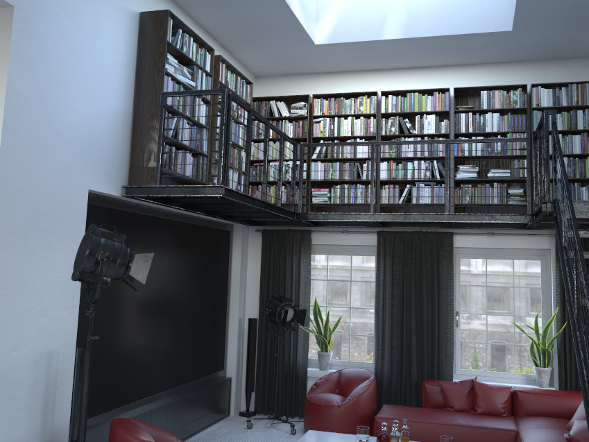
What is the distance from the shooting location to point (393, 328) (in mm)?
7590

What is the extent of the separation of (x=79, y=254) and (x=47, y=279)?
2.02 feet

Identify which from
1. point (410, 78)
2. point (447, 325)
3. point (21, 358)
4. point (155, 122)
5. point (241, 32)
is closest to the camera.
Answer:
point (21, 358)

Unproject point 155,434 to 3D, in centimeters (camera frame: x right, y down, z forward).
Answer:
(-108, 166, 490)

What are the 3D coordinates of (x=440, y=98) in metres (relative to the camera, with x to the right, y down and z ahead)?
(1.81, -1.52, 7.53)

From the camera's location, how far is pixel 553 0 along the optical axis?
585cm

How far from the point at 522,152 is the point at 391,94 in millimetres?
1767

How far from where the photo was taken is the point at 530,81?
751 cm

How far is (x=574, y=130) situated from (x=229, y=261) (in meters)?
4.49

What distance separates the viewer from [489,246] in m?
7.48

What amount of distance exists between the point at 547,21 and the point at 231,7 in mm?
3311

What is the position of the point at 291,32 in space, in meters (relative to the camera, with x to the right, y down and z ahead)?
(-0.04, -2.14, 6.89)

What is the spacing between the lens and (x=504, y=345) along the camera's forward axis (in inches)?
294

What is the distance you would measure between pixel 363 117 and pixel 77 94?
13.1 feet

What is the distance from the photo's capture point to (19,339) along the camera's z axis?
4214 millimetres

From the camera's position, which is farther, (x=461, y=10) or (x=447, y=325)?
(x=447, y=325)

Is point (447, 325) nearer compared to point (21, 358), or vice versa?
point (21, 358)

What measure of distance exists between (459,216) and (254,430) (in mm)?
3397

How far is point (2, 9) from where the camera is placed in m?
4.09

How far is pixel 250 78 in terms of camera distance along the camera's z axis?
8.36 meters

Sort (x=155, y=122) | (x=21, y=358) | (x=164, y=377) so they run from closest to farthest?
1. (x=21, y=358)
2. (x=155, y=122)
3. (x=164, y=377)

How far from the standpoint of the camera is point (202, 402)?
715 centimetres

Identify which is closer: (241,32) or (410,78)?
(241,32)
